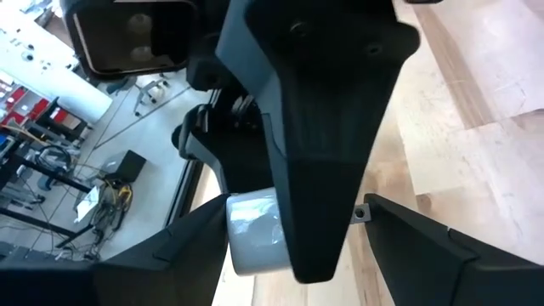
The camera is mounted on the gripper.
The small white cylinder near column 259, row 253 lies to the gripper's left.
